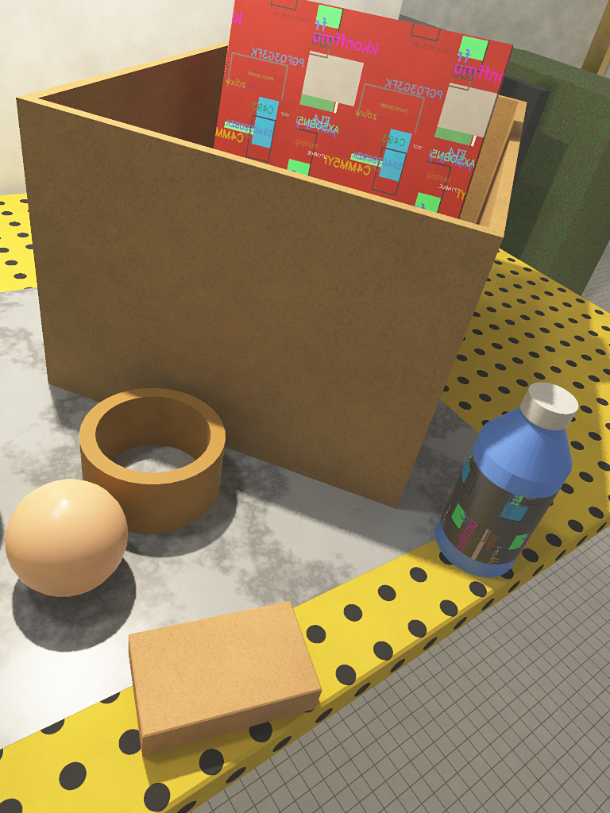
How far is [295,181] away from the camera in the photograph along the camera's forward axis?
1.150 feet

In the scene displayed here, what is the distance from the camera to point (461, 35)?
18.54 inches

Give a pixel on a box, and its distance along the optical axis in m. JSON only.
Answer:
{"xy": [359, 99], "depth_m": 0.506}

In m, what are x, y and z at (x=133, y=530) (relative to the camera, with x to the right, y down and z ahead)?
(-0.114, 0.082, 0.412)

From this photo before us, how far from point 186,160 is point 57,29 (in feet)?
1.61

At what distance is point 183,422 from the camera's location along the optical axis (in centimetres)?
46.0

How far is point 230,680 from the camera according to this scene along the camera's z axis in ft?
1.06

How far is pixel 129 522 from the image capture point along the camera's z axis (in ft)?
1.33

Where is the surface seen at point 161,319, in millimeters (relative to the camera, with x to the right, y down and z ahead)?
(-101, -61, 437)

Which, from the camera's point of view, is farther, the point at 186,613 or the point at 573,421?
the point at 573,421

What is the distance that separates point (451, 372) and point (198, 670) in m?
0.41

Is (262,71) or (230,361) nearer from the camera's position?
(230,361)

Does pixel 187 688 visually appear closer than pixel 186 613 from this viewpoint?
Yes

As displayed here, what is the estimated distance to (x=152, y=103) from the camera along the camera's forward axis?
508mm

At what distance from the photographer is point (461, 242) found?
0.34 metres

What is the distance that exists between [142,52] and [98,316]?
19.48 inches

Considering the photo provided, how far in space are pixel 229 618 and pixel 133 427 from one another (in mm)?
173

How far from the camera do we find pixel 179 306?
0.43 meters

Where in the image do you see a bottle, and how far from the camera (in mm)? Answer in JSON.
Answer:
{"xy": [508, 483], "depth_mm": 380}
